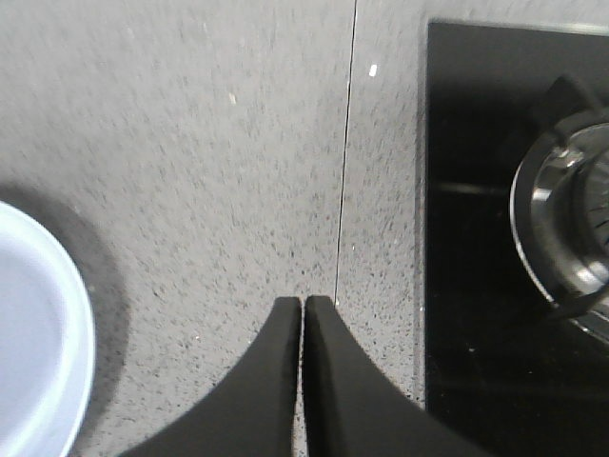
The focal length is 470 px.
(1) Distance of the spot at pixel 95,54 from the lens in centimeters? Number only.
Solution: 38.5
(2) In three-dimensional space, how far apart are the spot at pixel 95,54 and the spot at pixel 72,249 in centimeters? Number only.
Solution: 16.4
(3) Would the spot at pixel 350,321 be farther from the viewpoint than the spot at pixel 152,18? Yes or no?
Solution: no
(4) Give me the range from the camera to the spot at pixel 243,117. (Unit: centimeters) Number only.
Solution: 36.8
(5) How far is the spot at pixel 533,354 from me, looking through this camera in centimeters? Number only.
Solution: 30.6
